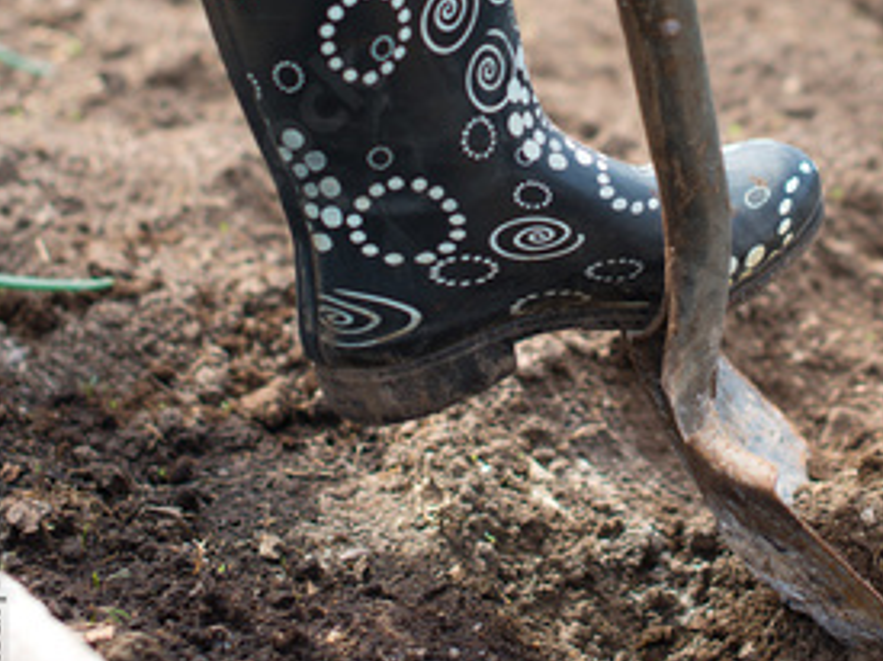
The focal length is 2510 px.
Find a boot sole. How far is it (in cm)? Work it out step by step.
Position in the image: (483, 360)
Edge pixels: (335, 405), (817, 232)
Size in pixels = sqrt((817 - 335)^2 + (405 - 232)^2) = 512 px
True size: about 27.2 cm
Distance from the camera = focal length * true size / size in pixels = 2510 * 27.2 / 512 = 133.3 cm
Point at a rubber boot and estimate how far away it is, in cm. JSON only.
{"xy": [399, 30], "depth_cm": 124.2}
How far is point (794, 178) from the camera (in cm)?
141.9
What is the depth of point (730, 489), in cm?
129.5
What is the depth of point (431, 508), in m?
1.399
